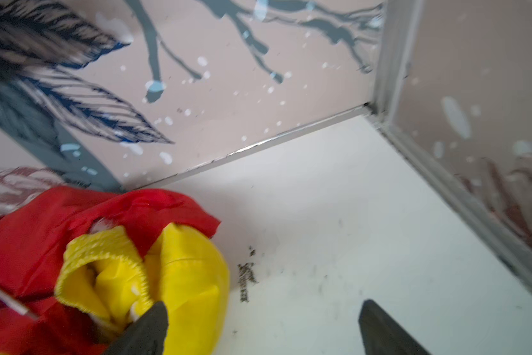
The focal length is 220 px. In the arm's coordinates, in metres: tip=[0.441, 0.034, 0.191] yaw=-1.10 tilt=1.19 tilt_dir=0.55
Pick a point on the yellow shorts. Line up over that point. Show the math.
Yellow shorts: pixel (192, 274)
Where the gripper would land: (296, 354)
Error right in the image ~ -0.077 m
Error up in the image ~ 0.046 m
Image right, in the arm's axes = (cos(yaw), sin(yaw)) = (cos(-1.10), sin(-1.10)) = (0.454, -0.891)
Image up, in the arm's axes = (-sin(yaw), cos(yaw)) = (0.891, 0.454)
Move = error right * image right + error up * image up = -0.077 * (0.454, -0.891) + 0.046 * (0.891, 0.454) = (0.006, 0.089) m
Target = tip + move = (0.441, 0.034) + (0.006, 0.089) = (0.447, 0.123) m
Length of the move = sqrt(0.006**2 + 0.089**2) = 0.089 m
Already lined up (within 0.02 m)? 0.089 >= 0.02, so no
